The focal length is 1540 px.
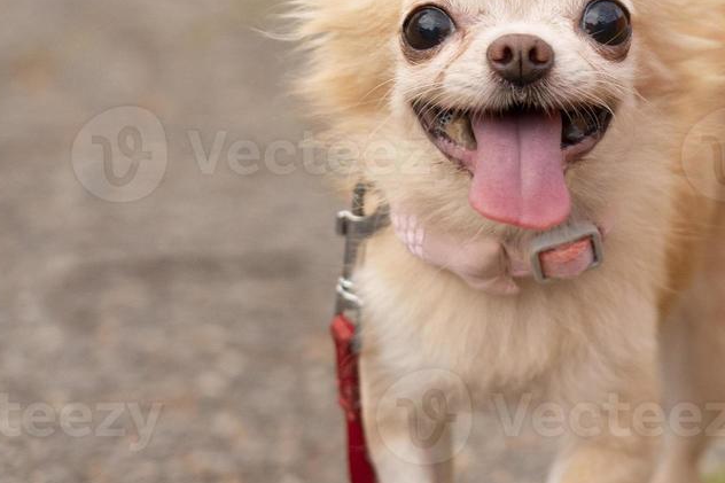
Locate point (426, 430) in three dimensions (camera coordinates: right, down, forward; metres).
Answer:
(0.12, 0.36, 2.99)

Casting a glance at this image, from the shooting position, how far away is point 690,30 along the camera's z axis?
2948 millimetres

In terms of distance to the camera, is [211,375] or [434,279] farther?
[211,375]

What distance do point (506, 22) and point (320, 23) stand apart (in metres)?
0.47

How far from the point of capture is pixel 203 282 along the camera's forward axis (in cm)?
534

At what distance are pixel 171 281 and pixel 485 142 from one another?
9.25 feet

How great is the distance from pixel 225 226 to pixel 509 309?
10.4ft

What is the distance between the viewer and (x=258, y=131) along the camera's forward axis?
674cm

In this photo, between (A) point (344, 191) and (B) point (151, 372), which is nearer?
(A) point (344, 191)

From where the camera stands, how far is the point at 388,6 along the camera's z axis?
2.85m

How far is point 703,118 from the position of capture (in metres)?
3.26

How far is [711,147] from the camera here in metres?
3.35

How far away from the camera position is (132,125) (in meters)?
6.75

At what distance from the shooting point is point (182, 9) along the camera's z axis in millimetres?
8241

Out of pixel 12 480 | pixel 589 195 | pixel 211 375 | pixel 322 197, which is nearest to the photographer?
pixel 589 195

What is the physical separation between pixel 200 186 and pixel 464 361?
11.7 feet

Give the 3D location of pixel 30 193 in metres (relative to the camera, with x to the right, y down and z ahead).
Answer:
(-1.25, -0.19, 5.99)

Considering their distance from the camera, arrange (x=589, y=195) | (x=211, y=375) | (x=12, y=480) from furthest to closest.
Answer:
(x=211, y=375)
(x=12, y=480)
(x=589, y=195)

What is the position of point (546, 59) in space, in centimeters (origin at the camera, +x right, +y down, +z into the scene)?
(30, -30, 251)

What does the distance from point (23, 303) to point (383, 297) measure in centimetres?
239

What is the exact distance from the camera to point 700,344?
353 centimetres

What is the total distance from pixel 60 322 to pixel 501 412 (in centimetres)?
177

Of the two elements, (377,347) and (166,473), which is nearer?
(377,347)
